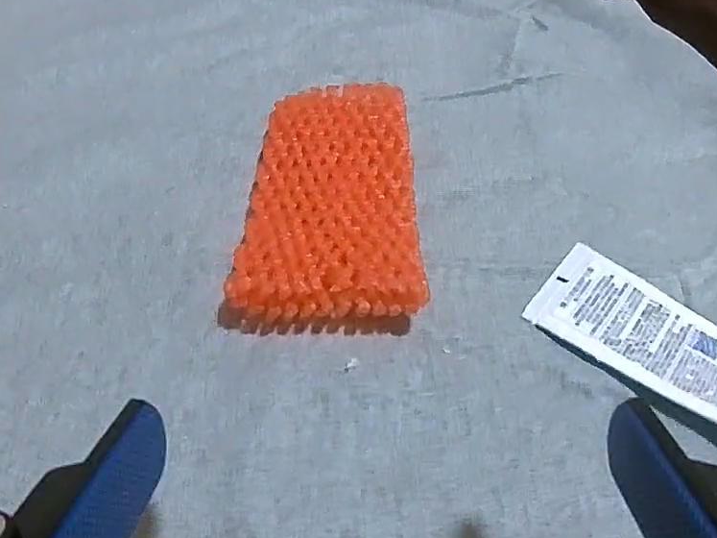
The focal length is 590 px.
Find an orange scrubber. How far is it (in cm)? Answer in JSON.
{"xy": [332, 238], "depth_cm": 21.5}
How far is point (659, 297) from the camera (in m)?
0.225
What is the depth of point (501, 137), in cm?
30.2
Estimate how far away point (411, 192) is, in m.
0.240
